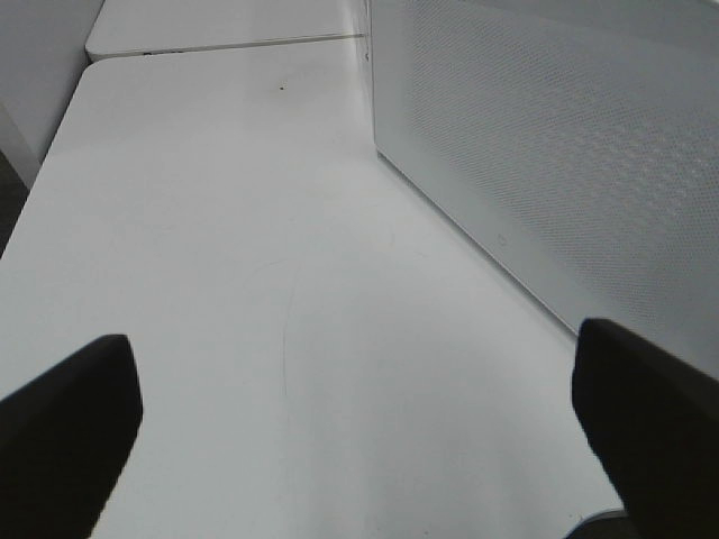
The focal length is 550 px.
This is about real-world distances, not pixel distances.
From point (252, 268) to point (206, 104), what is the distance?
9.91 inches

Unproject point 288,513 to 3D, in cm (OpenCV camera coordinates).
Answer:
(-4.2, 16.2, 33.7)

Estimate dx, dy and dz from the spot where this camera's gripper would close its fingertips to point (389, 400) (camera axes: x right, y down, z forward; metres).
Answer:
(0.022, 0.075, 0.259)

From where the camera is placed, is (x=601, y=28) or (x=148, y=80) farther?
(x=148, y=80)

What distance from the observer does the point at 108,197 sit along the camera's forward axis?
1.748 feet

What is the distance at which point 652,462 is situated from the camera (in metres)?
0.096

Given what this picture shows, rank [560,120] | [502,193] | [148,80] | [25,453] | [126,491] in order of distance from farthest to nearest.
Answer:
[148,80]
[502,193]
[126,491]
[560,120]
[25,453]

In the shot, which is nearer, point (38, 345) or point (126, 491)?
point (126, 491)

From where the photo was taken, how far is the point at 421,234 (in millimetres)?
478

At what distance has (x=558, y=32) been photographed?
0.295 m

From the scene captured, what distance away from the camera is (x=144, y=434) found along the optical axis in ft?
1.230

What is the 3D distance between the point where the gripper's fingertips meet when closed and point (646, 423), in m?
0.055

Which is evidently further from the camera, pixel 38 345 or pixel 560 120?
pixel 38 345

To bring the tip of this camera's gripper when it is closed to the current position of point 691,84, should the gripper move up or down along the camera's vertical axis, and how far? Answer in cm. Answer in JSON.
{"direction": "up", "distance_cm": 10.2}

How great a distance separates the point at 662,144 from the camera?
27.0cm

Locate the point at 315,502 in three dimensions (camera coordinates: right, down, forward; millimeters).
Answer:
(-26, 157, 340)

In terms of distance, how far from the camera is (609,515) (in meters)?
0.327

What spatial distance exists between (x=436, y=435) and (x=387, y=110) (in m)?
0.277

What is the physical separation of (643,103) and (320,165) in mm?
325

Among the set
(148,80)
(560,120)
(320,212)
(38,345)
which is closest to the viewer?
(560,120)

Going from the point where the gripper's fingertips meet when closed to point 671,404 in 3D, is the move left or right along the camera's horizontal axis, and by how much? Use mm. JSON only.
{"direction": "right", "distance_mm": 50}

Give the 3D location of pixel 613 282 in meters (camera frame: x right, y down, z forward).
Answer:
(0.156, 0.023, 0.340)

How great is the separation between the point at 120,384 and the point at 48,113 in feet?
1.970

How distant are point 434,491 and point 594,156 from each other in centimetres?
21.9

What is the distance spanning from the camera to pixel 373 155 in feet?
1.804

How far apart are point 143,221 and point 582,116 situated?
381 mm

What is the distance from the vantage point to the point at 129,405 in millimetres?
117
